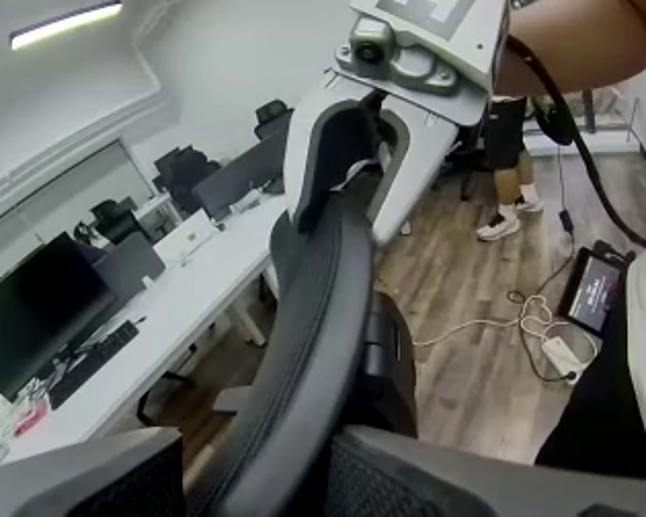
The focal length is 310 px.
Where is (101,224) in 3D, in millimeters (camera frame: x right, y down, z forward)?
(-2258, -382, 2663)

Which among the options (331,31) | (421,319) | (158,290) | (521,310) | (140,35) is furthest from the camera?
(140,35)

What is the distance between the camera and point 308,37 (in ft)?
9.13

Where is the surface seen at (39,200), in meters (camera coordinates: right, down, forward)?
(-3.692, -0.852, 3.014)

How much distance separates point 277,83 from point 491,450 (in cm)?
365.6

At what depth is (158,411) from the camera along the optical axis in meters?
1.68

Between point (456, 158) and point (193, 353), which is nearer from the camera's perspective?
point (193, 353)

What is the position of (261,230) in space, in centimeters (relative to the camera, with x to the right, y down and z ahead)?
(-28.1, -13.0, 141.0)

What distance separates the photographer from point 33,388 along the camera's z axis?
0.94 meters

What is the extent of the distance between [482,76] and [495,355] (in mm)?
1442

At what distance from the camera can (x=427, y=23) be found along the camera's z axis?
0.16 meters

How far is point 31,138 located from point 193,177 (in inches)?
99.84

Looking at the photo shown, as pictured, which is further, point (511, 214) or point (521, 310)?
point (511, 214)

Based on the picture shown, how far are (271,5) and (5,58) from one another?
3.12 meters

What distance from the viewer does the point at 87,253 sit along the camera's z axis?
5.420 ft

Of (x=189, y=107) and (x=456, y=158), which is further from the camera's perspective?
(x=189, y=107)

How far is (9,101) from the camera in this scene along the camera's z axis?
227.3 cm

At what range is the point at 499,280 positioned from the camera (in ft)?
5.45

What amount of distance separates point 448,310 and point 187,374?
66.43 inches

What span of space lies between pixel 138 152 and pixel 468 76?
4.95 m

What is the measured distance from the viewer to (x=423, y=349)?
4.912ft

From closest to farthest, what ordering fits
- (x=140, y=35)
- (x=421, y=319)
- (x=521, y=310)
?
(x=521, y=310)
(x=421, y=319)
(x=140, y=35)

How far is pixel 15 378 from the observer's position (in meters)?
0.78
